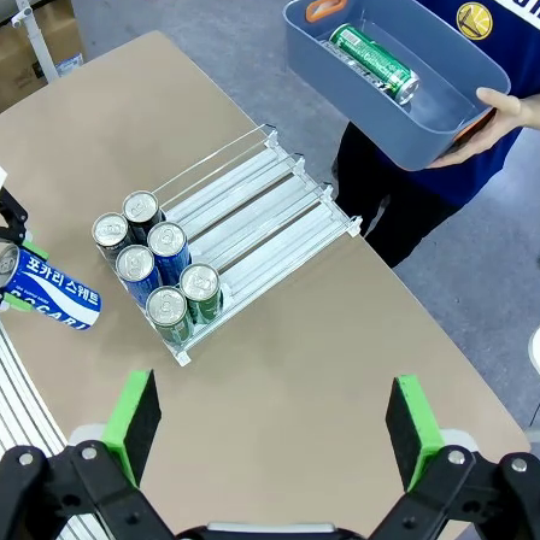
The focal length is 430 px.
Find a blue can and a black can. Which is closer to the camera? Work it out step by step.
Blue can: pixel (23, 275), depth ≈ 38.5 cm
Black can: pixel (141, 210), depth ≈ 59.6 cm
Comparison: 38.5 < 59.6
Answer: blue can
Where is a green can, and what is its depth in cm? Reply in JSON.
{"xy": [401, 82], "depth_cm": 49.0}
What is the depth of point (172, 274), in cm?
59.7
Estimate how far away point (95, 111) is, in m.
0.811
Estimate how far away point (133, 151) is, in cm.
77.9
